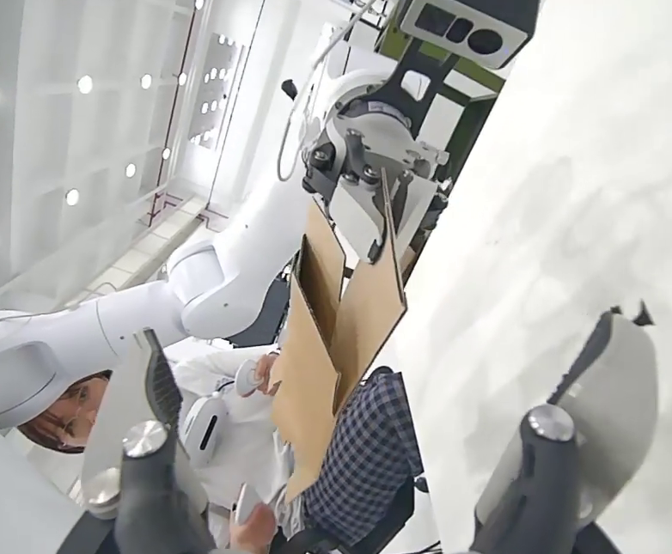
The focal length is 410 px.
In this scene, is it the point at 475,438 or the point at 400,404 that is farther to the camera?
the point at 400,404

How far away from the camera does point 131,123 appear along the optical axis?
550.4cm

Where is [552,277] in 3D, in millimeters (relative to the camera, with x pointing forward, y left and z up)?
(353, -194, 1)

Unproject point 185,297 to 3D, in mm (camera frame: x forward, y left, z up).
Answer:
(491, 176, -23)

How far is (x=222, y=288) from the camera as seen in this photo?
1.557 ft

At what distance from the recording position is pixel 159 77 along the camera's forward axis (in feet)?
18.779

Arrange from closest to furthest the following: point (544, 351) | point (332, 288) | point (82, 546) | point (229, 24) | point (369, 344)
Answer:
point (82, 546)
point (369, 344)
point (332, 288)
point (544, 351)
point (229, 24)

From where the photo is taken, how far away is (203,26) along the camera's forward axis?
5.677 metres

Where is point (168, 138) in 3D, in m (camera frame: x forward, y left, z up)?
(6.037, 2.362, 1.957)

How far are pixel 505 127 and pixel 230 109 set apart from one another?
5951 mm

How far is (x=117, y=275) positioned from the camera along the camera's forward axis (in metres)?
5.725

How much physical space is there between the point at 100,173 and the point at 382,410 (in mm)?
5737

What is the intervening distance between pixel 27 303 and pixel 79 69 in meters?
2.588

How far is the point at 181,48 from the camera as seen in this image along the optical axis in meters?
5.784

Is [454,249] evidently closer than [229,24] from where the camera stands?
Yes

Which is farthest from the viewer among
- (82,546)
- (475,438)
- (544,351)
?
(475,438)

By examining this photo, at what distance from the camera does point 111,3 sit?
14.919 feet

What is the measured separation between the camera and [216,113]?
19.423 feet

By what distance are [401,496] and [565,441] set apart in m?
0.754

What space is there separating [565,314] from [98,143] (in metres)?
5.825

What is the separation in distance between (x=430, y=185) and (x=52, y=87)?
517.7cm

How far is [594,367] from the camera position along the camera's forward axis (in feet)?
0.251

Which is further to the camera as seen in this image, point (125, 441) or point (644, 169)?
point (644, 169)
